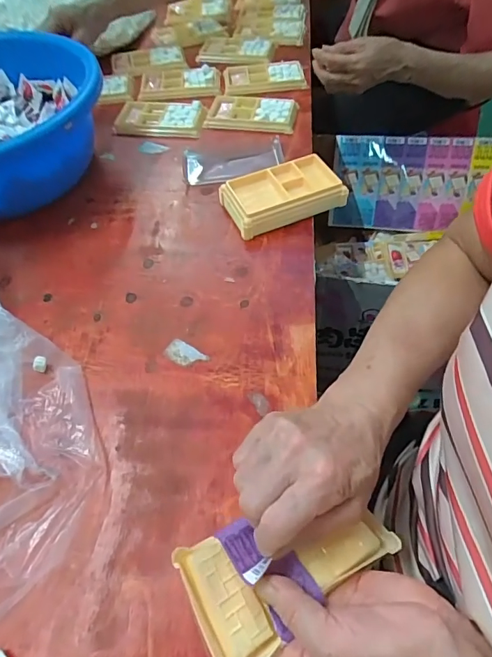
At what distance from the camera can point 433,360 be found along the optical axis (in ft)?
1.07

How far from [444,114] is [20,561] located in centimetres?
113.1

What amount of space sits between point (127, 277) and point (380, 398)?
0.31 meters

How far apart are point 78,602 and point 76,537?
44mm

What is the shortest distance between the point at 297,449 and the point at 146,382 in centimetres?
19.9

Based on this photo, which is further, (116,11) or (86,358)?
(116,11)

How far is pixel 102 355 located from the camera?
1.397 ft

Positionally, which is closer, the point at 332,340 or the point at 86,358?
the point at 86,358

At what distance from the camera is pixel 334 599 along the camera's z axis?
270mm

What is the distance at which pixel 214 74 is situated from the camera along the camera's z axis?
0.73 metres

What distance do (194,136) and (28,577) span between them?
1.901 ft

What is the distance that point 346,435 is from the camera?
0.27 m

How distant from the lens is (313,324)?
43.6cm

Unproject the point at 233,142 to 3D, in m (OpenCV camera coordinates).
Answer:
(-0.020, -0.287, 0.657)

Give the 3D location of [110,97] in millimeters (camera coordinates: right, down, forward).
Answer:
(-226, -385, 709)

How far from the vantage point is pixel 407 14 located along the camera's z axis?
0.74 metres

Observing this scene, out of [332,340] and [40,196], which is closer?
[40,196]

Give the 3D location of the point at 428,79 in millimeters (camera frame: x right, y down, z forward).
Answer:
(297, -405, 694)

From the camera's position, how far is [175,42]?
0.81 metres

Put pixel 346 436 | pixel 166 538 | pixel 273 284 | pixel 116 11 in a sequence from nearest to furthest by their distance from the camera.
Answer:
pixel 346 436 → pixel 166 538 → pixel 273 284 → pixel 116 11

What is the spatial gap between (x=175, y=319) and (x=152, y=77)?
53.7 cm

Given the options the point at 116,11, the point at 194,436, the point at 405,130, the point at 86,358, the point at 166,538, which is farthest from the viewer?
the point at 405,130

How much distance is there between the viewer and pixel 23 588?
0.996 feet
